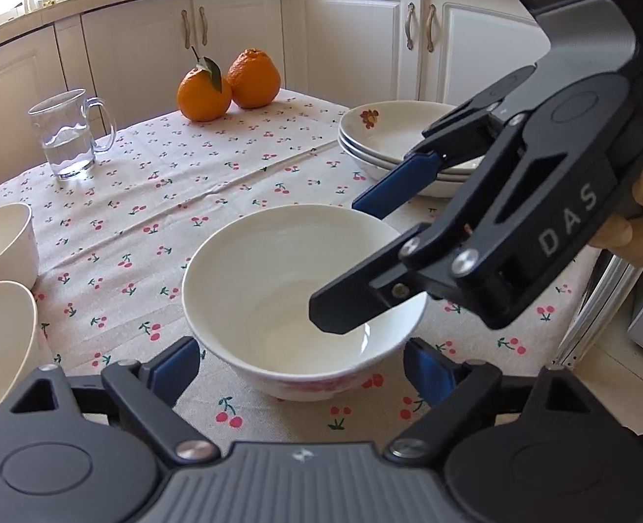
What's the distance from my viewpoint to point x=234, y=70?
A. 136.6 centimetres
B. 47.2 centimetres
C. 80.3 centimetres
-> B. 47.2 centimetres
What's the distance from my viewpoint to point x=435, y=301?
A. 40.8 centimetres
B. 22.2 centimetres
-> B. 22.2 centimetres
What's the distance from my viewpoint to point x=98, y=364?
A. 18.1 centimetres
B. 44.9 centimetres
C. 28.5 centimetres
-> A. 18.1 centimetres
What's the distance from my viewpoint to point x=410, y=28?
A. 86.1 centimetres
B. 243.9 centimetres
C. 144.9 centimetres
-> A. 86.1 centimetres
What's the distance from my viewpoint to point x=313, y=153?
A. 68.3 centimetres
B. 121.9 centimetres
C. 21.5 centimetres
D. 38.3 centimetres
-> D. 38.3 centimetres
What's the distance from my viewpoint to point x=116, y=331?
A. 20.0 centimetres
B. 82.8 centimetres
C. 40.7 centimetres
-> A. 20.0 centimetres
